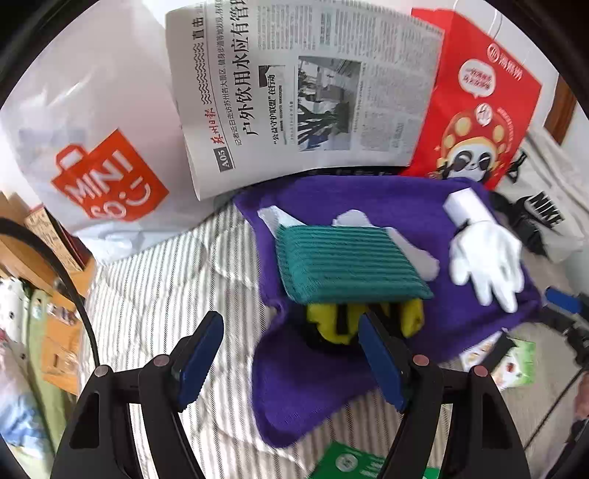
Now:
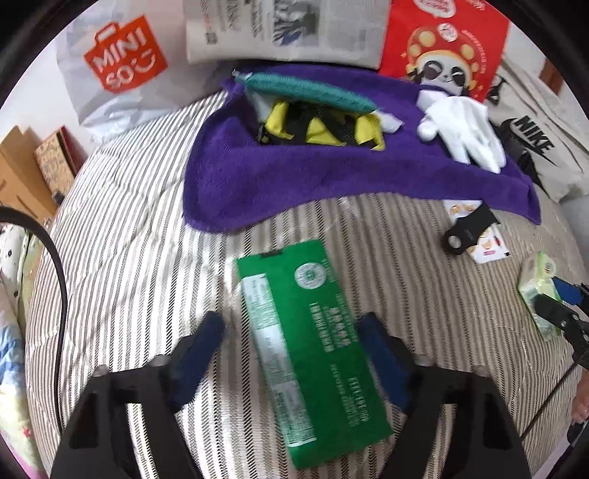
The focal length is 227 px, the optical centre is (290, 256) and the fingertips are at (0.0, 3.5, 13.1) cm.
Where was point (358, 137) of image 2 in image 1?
[405, 331]
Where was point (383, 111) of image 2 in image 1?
[417, 247]
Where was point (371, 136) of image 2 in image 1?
[415, 318]
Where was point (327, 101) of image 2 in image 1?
[378, 296]
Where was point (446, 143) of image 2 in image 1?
[474, 284]
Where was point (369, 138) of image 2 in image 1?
[413, 325]
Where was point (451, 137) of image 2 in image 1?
[480, 279]
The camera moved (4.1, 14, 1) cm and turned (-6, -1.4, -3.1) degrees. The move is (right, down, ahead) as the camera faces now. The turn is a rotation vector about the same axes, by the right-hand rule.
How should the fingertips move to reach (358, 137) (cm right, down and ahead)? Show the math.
Match in image 1: (405, 331)
Lens distortion: too large to triangulate
Depth by eye ≈ 15.3 cm
Right of the camera ≈ 5.3 cm
Down from the camera ≈ -9.2 cm
Offset = (right, down, depth) - fingertips = (5.3, -9.2, 15.3) - (0.0, 3.5, 13.1) = (5.3, -12.7, 2.2) cm
Between the fingers? no
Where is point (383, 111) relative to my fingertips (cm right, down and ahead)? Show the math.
Match in image 1: (417, 247)
Lens distortion: too large to triangulate
Depth by eye ≈ 22.1 cm
Right of the camera ≈ 11.5 cm
Down from the camera ≈ -17.9 cm
Offset = (right, down, depth) - fingertips = (11.5, -17.9, 22.1) - (0.0, 3.5, 13.1) = (11.5, -21.4, 9.0) cm
Between the fingers? no
